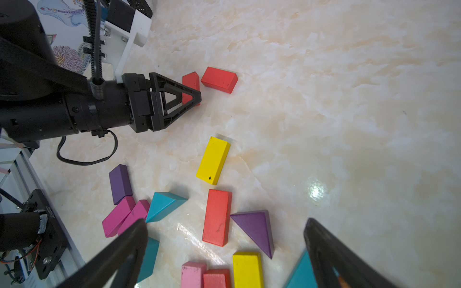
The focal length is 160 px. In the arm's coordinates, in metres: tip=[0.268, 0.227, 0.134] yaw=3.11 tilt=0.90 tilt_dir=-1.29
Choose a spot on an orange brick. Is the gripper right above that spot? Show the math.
Orange brick: pixel (216, 217)
Spot straight below the gripper: (256, 219)
Gap right in the picture ≈ -0.053 m
Gap up in the picture ≈ -0.001 m
Picture right, in the arm's axes = (cos(yaw), sin(yaw)) = (cos(3.11), sin(3.11)) = (-1.000, 0.032)
Picture up, in the arm's axes = (-sin(yaw), cos(yaw)) = (-0.032, -1.000)
Move = gap right × picture right + gap up × picture up = -0.053 × (-1.000, 0.032) + (-0.001) × (-0.032, -1.000) = (0.053, -0.001) m
New position = tip + move = (0.268, 0.227) + (0.053, -0.001) = (0.321, 0.226) m
Distance to move = √(0.053² + (-0.001)²) = 0.053 m
Lined up (within 0.02 m)? 0.053 ≥ 0.02, so no
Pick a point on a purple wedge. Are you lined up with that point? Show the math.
Purple wedge: pixel (254, 227)
Spot straight below the gripper: (256, 219)
Gap right in the picture ≈ -0.003 m
Gap up in the picture ≈ -0.008 m
Picture right, in the arm's axes = (cos(yaw), sin(yaw)) = (cos(3.11), sin(3.11)) = (-1.000, 0.032)
Picture up, in the arm's axes = (-sin(yaw), cos(yaw)) = (-0.032, -1.000)
Move = gap right × picture right + gap up × picture up = -0.003 × (-1.000, 0.032) + (-0.008) × (-0.032, -1.000) = (0.003, 0.008) m
New position = tip + move = (0.268, 0.227) + (0.003, 0.008) = (0.271, 0.235) m
Distance to move = √(0.003² + 0.008²) = 0.009 m
Lined up (within 0.02 m)? 0.009 < 0.02, so yes
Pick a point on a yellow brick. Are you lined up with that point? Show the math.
Yellow brick: pixel (213, 159)
Spot straight below the gripper: (256, 219)
Gap right in the picture ≈ -0.059 m
Gap up in the picture ≈ 0.070 m
Picture right, in the arm's axes = (cos(yaw), sin(yaw)) = (cos(3.11), sin(3.11)) = (-1.000, 0.032)
Picture up, in the arm's axes = (-sin(yaw), cos(yaw)) = (-0.032, -1.000)
Move = gap right × picture right + gap up × picture up = -0.059 × (-1.000, 0.032) + 0.070 × (-0.032, -1.000) = (0.057, -0.072) m
New position = tip + move = (0.268, 0.227) + (0.057, -0.072) = (0.325, 0.155) m
Distance to move = √(0.057² + (-0.072)²) = 0.092 m
Lined up (within 0.02 m)? 0.092 ≥ 0.02, so no
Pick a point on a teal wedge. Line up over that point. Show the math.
Teal wedge: pixel (161, 204)
Spot straight below the gripper: (256, 219)
Gap right in the picture ≈ -0.133 m
Gap up in the picture ≈ 0.014 m
Picture right, in the arm's axes = (cos(yaw), sin(yaw)) = (cos(3.11), sin(3.11)) = (-1.000, 0.032)
Picture up, in the arm's axes = (-sin(yaw), cos(yaw)) = (-0.032, -1.000)
Move = gap right × picture right + gap up × picture up = -0.133 × (-1.000, 0.032) + 0.014 × (-0.032, -1.000) = (0.133, -0.018) m
New position = tip + move = (0.268, 0.227) + (0.133, -0.018) = (0.401, 0.209) m
Distance to move = √(0.133² + (-0.018)²) = 0.134 m
Lined up to begin with (within 0.02 m)? 0.134 ≥ 0.02, so no
